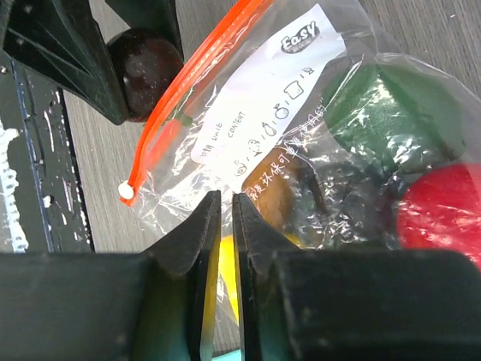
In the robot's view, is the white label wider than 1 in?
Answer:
yes
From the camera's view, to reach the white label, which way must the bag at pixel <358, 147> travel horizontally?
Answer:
left
